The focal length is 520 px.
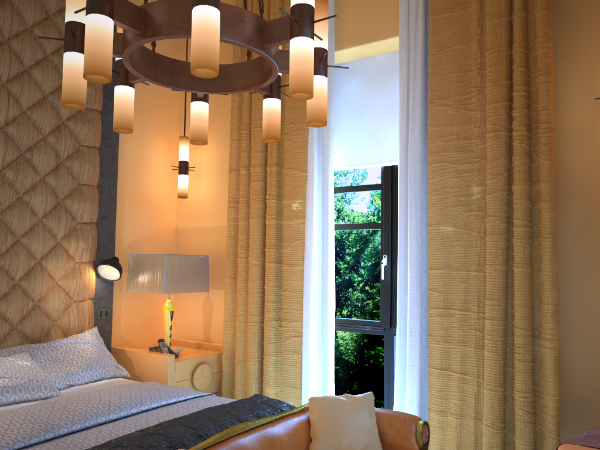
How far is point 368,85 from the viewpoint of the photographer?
4.05m

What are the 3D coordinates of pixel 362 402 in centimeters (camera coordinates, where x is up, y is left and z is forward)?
(-85, -32, 263)

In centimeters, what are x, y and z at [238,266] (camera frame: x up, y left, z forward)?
(-24, 49, 409)

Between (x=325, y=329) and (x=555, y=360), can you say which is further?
(x=325, y=329)

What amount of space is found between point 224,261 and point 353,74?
1.88 meters

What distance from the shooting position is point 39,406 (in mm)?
2665

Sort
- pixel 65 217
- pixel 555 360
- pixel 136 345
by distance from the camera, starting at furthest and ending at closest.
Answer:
1. pixel 136 345
2. pixel 65 217
3. pixel 555 360

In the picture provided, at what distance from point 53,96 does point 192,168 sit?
52.6 inches

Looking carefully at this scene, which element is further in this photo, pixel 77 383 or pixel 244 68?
pixel 77 383

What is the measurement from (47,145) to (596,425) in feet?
12.9

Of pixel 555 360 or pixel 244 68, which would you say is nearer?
pixel 244 68

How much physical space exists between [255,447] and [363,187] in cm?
232

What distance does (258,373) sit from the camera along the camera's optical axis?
396 cm

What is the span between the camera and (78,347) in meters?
3.62

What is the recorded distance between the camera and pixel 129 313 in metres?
4.34

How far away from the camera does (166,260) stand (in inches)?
153

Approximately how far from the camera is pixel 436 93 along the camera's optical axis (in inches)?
132

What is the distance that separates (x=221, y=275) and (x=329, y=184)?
132cm

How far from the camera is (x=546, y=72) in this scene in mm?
2966

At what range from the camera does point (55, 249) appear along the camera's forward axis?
3.71m

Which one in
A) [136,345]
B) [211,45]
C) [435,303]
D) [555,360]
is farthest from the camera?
[136,345]

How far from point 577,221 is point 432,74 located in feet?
4.21

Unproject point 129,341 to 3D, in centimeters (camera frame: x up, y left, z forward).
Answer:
(-88, 142, 434)
